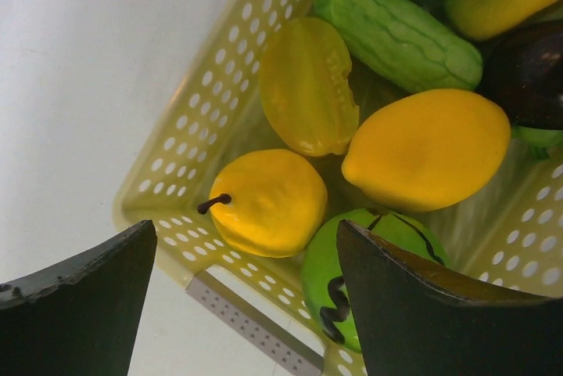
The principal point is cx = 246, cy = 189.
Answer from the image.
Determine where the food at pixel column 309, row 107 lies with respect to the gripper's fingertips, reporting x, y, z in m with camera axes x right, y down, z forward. [0.038, -0.067, 0.055]
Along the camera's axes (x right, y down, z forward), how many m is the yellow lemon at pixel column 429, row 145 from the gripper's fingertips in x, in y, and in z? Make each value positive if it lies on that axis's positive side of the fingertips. [0.096, -0.040, 0.024]
